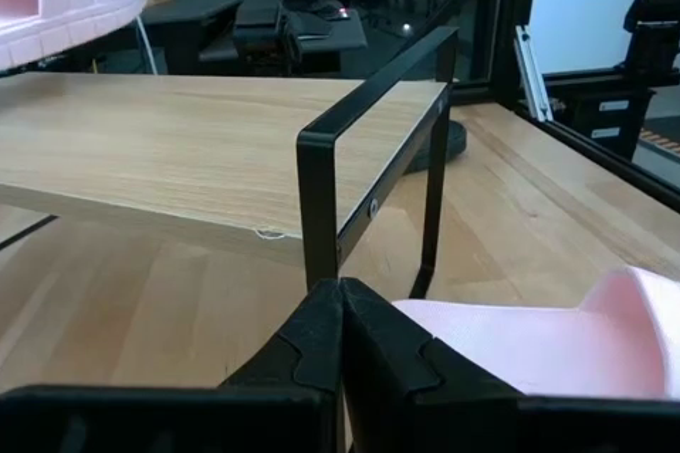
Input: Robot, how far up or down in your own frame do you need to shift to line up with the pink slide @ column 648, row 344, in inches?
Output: 2.9 in down
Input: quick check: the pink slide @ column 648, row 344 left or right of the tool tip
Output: right
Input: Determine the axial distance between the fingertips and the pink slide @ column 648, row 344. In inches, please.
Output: 3.4 in
